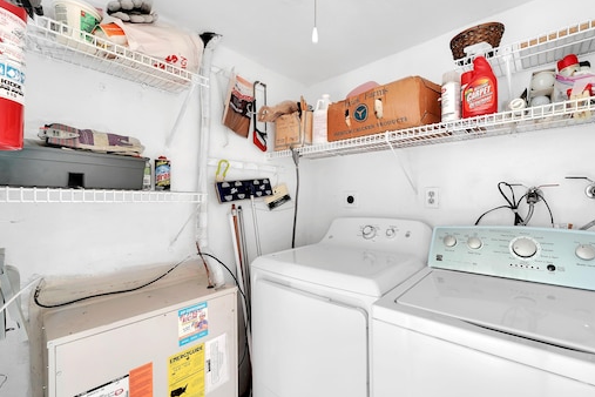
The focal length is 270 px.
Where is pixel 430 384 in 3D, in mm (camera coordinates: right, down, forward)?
(418, 577, 826)

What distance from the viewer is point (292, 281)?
1278 mm

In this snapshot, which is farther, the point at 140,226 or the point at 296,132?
the point at 296,132

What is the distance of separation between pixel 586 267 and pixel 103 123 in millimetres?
2157

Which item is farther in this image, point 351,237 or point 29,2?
point 351,237

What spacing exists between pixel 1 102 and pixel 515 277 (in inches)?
68.6

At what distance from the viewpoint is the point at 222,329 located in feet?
4.61

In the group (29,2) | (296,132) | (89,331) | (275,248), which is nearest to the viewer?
(29,2)

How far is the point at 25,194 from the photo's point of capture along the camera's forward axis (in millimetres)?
975

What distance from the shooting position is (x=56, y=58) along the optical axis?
1.24 m

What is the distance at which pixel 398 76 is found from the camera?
70.9 inches

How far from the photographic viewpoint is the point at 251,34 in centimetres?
168

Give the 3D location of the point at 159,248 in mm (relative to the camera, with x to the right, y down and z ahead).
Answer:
(-735, 266, 1546)

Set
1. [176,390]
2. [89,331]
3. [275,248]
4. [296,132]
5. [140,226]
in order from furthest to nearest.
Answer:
[275,248]
[296,132]
[140,226]
[176,390]
[89,331]

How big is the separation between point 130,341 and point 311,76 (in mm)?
2056

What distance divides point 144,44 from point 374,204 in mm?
1571

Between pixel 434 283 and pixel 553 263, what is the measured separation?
0.47 metres

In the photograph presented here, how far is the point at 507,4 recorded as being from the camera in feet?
4.24

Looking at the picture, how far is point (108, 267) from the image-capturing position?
1.40 metres

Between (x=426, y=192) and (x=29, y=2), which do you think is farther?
(x=426, y=192)

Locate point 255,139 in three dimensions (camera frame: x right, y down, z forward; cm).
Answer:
(-29, -43, 198)

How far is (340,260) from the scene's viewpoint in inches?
54.6

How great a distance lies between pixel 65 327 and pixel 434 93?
6.18 feet
